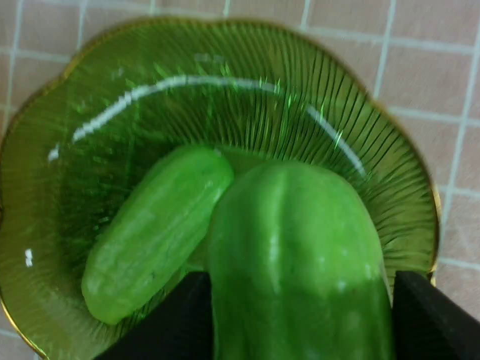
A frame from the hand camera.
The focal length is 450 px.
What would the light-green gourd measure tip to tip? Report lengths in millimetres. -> Around 115 mm long.
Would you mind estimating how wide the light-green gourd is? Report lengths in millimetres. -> Around 49 mm across.
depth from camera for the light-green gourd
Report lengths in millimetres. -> The light-green gourd sits about 250 mm away.
